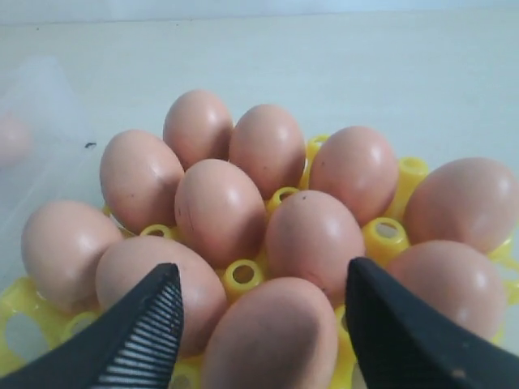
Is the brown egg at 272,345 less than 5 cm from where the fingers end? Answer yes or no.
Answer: yes
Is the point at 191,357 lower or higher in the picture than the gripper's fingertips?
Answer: lower
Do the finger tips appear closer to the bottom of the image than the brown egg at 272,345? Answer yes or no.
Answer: no
